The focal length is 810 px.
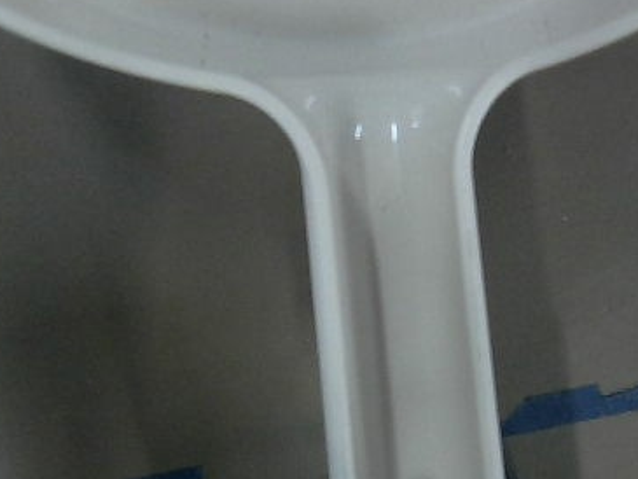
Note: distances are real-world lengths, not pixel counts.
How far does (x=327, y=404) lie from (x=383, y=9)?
0.351 feet

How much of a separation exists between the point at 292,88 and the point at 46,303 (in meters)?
0.101

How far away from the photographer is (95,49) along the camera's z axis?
5.71 inches

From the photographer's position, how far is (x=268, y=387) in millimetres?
213

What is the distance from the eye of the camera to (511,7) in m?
0.200

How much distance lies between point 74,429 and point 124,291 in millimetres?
40

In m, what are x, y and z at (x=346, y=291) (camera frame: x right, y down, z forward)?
(0.005, 0.009, 0.139)

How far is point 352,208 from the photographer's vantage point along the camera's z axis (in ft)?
0.468

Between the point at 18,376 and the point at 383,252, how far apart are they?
0.117 m

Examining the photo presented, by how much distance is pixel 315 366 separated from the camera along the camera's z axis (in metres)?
0.213

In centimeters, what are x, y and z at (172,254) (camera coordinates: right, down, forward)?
(-3.7, 0.4, 20.9)

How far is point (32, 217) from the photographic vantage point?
20.7 cm

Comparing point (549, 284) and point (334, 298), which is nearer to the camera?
point (334, 298)

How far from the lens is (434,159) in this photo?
0.143 m

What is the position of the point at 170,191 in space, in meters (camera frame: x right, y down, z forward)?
(-0.037, -0.012, 0.207)

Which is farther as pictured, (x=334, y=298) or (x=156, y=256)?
(x=156, y=256)

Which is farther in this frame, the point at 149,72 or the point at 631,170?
the point at 631,170

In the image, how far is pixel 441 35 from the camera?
0.202 m

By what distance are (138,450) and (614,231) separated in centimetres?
13.9

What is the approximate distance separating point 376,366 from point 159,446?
0.097 meters

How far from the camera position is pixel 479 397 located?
0.447 feet
